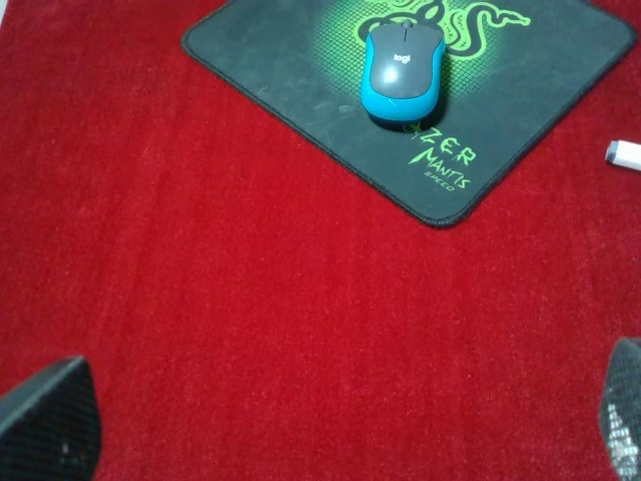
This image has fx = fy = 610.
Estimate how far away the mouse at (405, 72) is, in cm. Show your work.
Real size ~ 5.4 cm
Edges: (363, 68), (440, 77)
Apparent size = sqrt((440 - 363)**2 + (77 - 68)**2) = 78 px
Depth = focal length * real size / apparent size = 610 * 5.4 / 78 = 42.2 cm
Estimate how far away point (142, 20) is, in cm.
50.7
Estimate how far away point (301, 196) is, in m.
0.414
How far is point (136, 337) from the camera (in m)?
0.367
